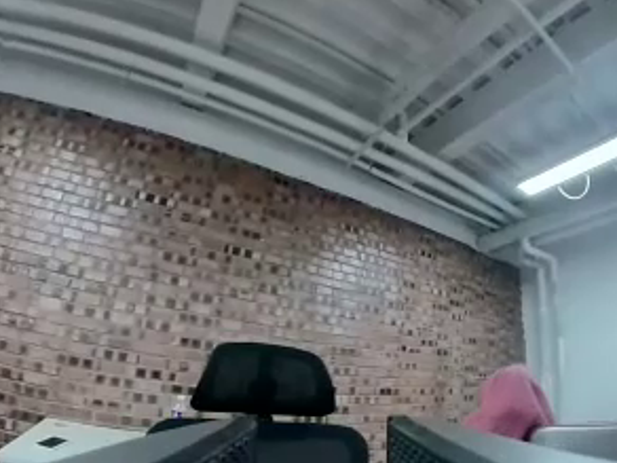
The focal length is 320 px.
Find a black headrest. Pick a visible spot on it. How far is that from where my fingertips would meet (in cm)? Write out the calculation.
Where the fingertips would meet: at (340, 414), depth ≈ 11.0 cm
Black headrest: at (258, 379), depth ≈ 70.7 cm
Ahead = object depth - fingertip depth = 70.7 - 11.0 = 59.7 cm
Right of the fingertips ≈ -14.6 cm
Down from the fingertips ≈ 20.4 cm
Total distance = sqrt(ahead^2 + right^2 + down^2) = sqrt(59.7^2 + (-14.6)^2 + 20.4^2) = 64.8 cm
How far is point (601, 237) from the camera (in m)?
2.324
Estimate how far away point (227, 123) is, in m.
1.827
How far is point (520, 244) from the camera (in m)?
2.461
